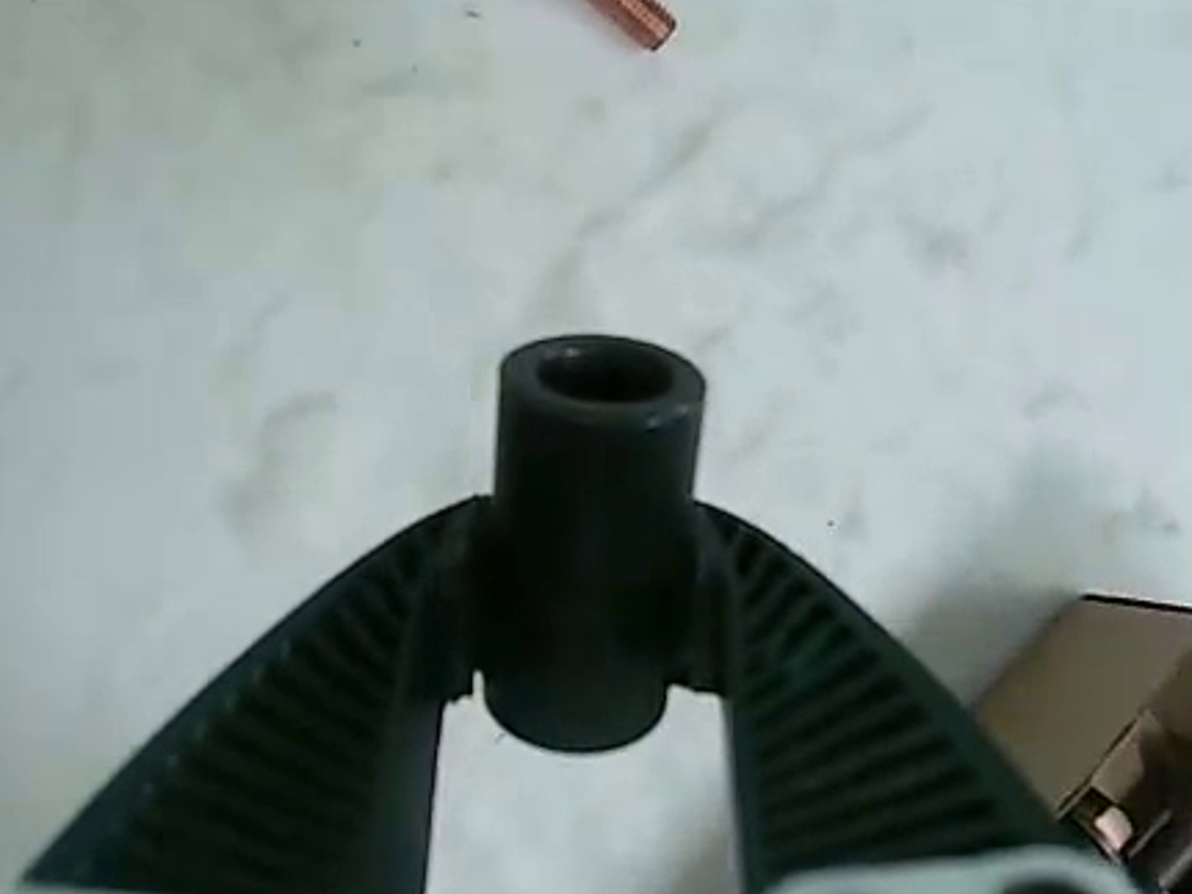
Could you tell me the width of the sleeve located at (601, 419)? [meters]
About 0.023 m
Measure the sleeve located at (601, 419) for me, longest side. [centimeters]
About 4.3 cm
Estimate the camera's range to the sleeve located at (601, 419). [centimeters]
About 11.7 cm
